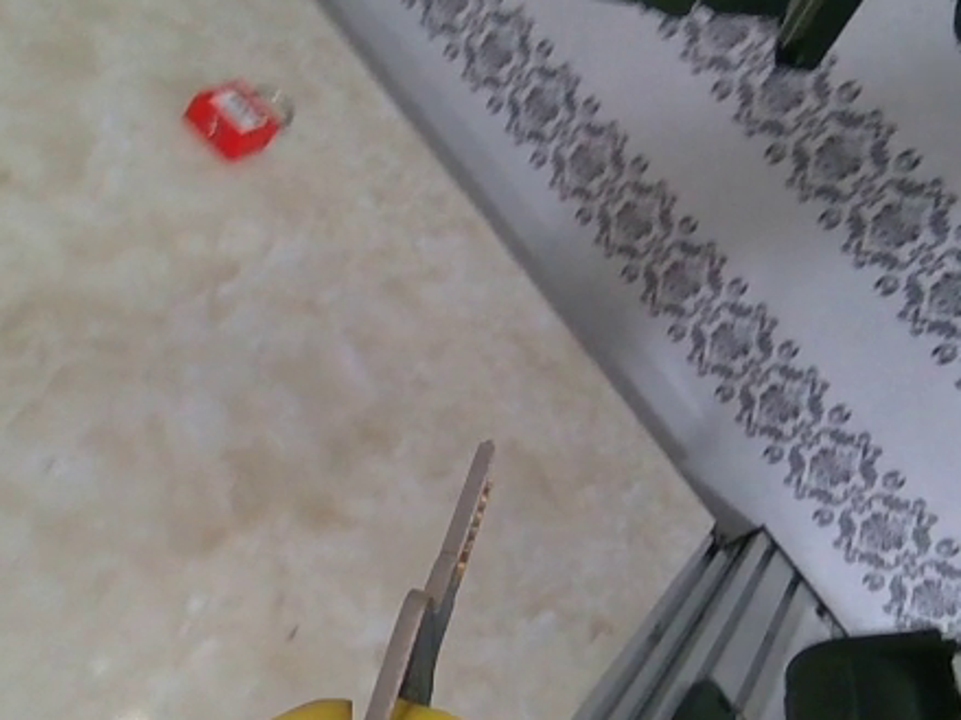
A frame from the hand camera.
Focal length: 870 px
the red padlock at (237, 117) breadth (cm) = 4.3
